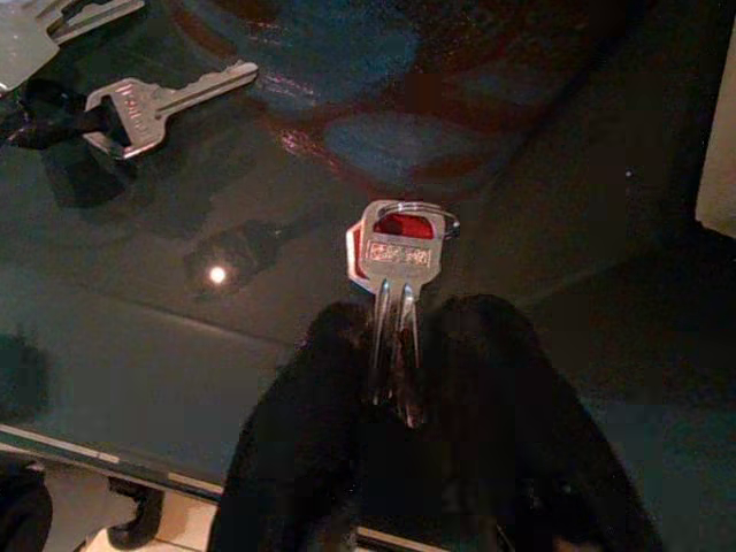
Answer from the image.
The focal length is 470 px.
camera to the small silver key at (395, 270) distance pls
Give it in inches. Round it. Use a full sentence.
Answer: The image puts the small silver key at (395, 270) at a depth of 4 inches.
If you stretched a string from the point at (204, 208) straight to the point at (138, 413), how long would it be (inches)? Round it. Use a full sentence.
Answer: The point at (138, 413) lies at a distance from the point at (204, 208) of about 2 inches.
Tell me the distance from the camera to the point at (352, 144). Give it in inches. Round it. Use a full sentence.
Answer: The distance between the lens and the point at (352, 144) is 5 inches.
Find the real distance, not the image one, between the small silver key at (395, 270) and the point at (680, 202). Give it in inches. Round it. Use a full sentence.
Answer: As the crow flies, the small silver key at (395, 270) to the point at (680, 202) is 3 inches.
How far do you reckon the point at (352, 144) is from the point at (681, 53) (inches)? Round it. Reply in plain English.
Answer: Straight-line distance, the point at (352, 144) to the point at (681, 53): 4 inches.
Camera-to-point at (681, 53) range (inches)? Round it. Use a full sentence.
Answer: The point at (681, 53) sits 5 inches from the camera.
